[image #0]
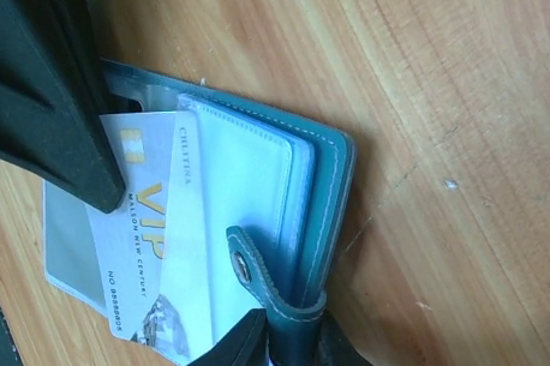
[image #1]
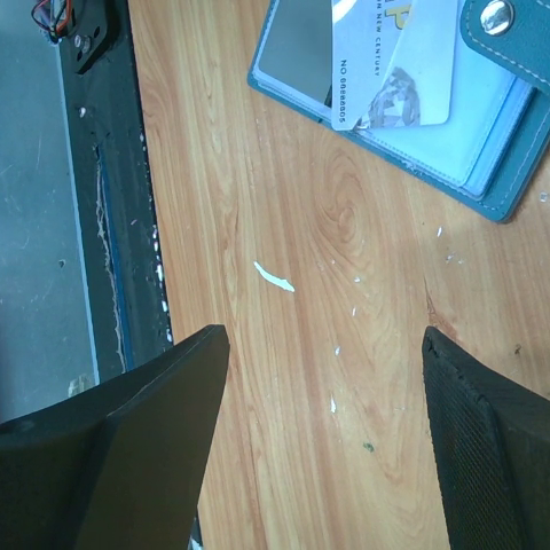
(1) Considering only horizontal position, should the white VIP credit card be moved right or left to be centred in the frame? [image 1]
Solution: left
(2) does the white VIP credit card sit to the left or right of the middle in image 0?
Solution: left
